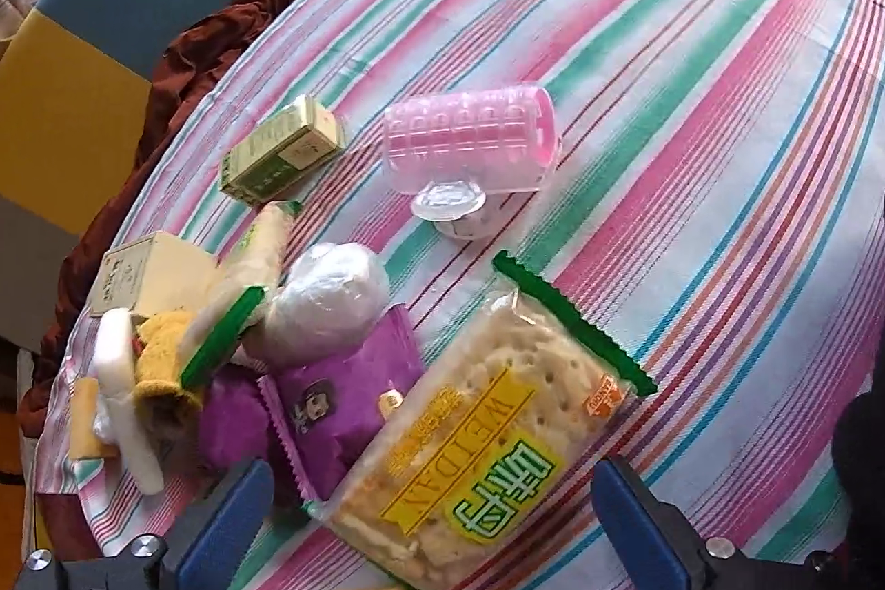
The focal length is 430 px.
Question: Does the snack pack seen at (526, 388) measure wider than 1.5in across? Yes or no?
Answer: yes

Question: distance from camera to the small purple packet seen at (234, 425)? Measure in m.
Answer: about 0.158m

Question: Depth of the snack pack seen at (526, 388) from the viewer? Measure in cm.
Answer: about 11.3cm

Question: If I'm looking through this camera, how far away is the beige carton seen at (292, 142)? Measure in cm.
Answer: about 19.8cm

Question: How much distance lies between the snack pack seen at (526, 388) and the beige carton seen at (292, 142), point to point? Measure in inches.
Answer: about 6.9in

